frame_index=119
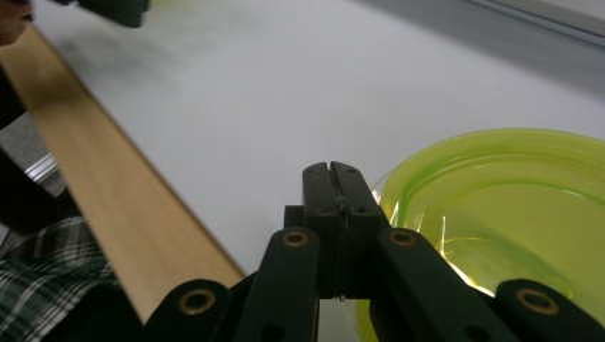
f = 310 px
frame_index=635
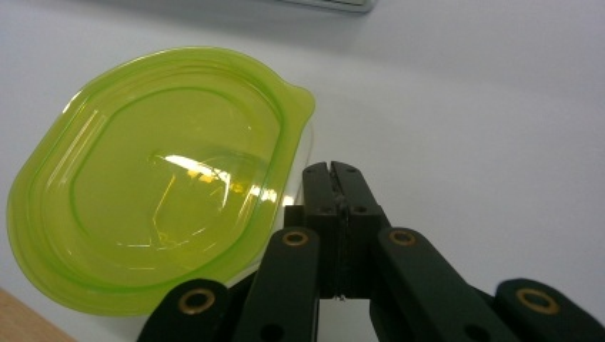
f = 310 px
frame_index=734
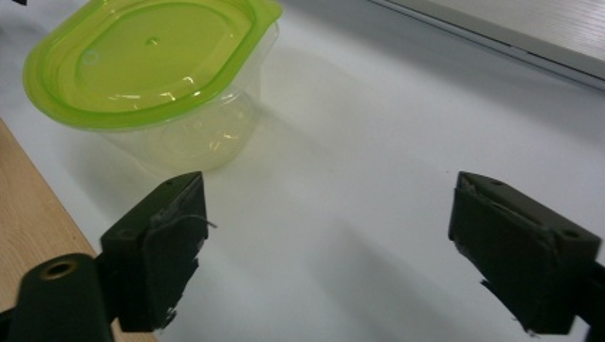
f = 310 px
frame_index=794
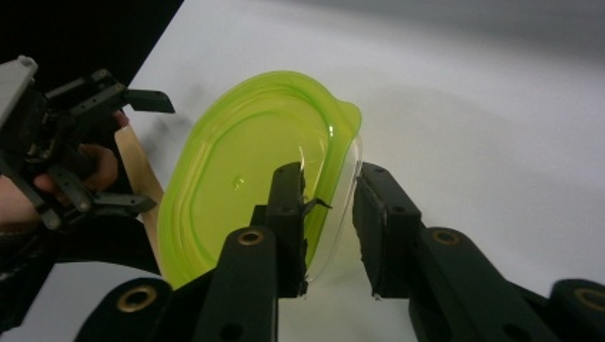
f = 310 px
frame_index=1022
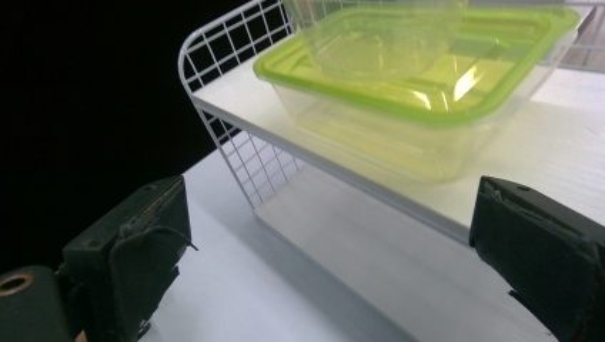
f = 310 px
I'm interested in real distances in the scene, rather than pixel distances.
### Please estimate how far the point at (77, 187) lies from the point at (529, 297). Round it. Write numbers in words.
Eighty-one centimetres.

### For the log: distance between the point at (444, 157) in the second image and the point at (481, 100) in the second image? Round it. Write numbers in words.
Four centimetres.

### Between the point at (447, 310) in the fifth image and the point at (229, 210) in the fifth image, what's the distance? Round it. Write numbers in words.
Thirty-two centimetres.

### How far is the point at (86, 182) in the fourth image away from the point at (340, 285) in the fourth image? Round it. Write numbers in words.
Twenty-six centimetres.

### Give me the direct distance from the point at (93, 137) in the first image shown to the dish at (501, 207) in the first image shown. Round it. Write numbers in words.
Twenty-eight centimetres.

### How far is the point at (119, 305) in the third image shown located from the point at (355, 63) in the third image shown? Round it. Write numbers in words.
Nineteen centimetres.

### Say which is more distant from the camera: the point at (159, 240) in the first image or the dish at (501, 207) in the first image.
The point at (159, 240) in the first image.

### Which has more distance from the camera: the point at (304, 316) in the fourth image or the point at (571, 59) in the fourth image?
The point at (304, 316) in the fourth image.

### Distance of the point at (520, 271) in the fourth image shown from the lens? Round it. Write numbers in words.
Eleven centimetres.

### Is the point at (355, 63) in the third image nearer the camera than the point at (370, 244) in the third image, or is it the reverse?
The point at (370, 244) in the third image.

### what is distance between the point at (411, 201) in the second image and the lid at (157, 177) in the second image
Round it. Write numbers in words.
Fourteen centimetres.

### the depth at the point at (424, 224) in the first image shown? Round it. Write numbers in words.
Fourteen centimetres.

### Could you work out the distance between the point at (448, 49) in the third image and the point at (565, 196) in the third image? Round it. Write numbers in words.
Eleven centimetres.

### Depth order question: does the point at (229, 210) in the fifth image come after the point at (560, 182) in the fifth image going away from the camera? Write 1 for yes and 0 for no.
1

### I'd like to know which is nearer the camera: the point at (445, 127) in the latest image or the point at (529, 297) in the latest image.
The point at (529, 297) in the latest image.

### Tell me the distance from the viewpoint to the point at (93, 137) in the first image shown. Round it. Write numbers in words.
Twenty-five centimetres.

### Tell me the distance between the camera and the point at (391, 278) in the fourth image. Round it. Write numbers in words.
Eight centimetres.

